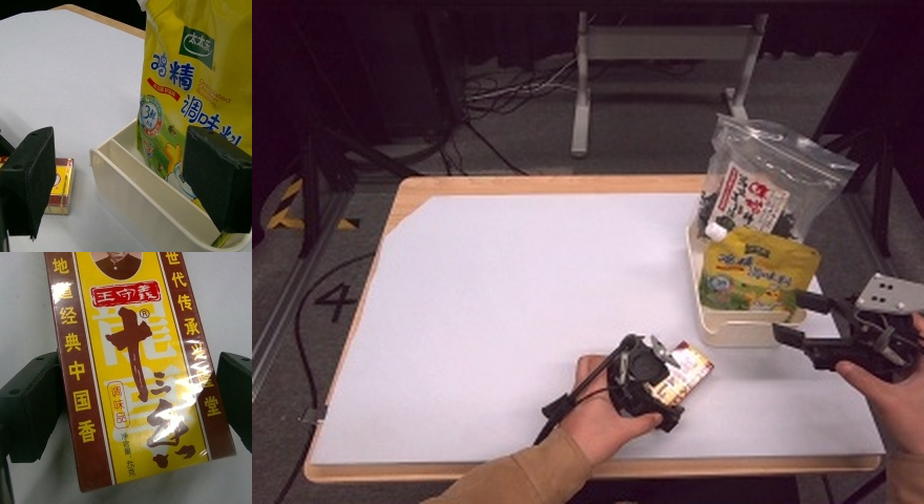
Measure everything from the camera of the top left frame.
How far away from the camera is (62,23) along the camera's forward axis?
1.911 ft

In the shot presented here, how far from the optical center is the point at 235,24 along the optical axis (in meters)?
0.12

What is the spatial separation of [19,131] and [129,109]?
0.17 metres

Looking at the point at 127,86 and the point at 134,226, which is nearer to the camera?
the point at 134,226

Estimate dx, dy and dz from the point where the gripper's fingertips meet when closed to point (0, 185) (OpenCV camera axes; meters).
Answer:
(-0.033, 0.011, -0.048)

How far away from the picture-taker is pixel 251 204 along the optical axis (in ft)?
0.24

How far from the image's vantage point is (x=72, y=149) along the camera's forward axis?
302mm

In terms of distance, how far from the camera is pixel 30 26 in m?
0.56

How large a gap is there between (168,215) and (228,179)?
94 mm

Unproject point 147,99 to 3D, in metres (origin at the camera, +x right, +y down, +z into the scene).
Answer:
(0.020, -0.026, 0.227)

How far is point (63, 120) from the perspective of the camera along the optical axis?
340 mm

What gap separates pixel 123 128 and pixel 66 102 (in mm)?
147

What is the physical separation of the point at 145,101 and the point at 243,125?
0.348ft

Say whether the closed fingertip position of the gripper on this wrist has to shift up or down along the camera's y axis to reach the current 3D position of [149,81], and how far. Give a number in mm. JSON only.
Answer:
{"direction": "up", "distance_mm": 48}

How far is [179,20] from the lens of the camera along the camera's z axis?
6.29 inches

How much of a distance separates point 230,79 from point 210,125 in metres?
0.04

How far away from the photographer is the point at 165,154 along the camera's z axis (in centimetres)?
21.5

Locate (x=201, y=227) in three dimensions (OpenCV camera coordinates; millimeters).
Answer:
(61, 84, 196)

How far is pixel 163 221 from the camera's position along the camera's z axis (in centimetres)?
16.5

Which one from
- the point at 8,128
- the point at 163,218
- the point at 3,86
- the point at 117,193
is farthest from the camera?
the point at 3,86

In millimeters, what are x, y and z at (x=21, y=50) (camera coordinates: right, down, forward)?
(-228, -165, 476)

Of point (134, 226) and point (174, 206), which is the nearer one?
point (174, 206)

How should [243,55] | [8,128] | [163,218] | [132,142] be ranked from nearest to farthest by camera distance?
[243,55]
[163,218]
[132,142]
[8,128]

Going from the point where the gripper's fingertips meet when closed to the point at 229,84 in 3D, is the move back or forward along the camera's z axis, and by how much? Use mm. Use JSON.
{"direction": "forward", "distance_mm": 25}

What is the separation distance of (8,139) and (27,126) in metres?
0.03

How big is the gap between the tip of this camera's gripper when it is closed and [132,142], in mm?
182

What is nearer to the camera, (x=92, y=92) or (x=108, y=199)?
(x=108, y=199)
